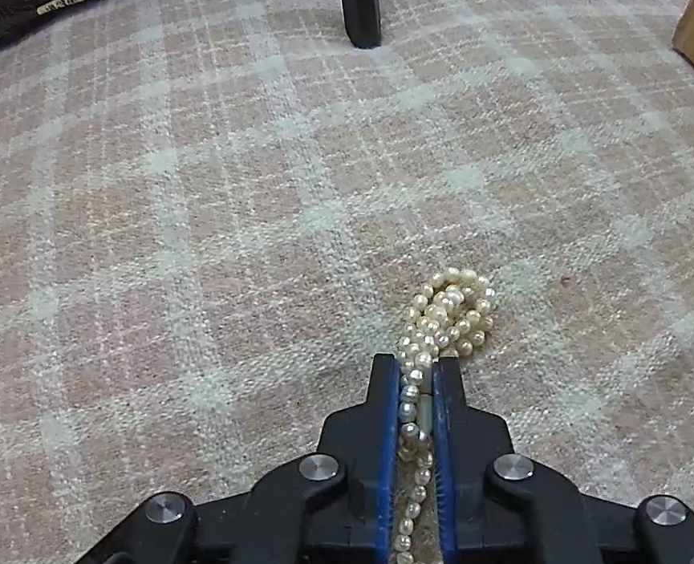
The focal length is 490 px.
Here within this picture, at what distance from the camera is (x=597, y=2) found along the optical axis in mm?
209

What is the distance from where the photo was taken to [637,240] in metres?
0.14

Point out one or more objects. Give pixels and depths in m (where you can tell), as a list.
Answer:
- pink checked blanket (168, 221): 0.150 m
- pearl necklace (453, 318)

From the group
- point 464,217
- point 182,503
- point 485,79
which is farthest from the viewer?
point 485,79

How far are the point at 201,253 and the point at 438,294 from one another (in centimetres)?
7.1

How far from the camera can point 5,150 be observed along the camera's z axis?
16.7 cm

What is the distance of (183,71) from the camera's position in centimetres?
18.2

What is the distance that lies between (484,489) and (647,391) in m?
0.08

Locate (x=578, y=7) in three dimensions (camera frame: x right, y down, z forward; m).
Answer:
(0.116, -0.141, 0.205)

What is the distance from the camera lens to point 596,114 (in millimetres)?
170

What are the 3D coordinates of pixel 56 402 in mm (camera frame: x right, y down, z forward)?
(-86, 36, 124)

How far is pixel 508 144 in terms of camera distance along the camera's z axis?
0.533 ft

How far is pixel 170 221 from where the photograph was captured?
0.492 ft

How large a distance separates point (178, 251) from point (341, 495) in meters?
0.10

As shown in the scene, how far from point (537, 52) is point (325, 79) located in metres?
0.09

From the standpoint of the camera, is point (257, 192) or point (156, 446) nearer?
point (156, 446)

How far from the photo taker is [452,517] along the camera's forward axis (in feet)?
0.24

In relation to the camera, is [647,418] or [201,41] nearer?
[647,418]
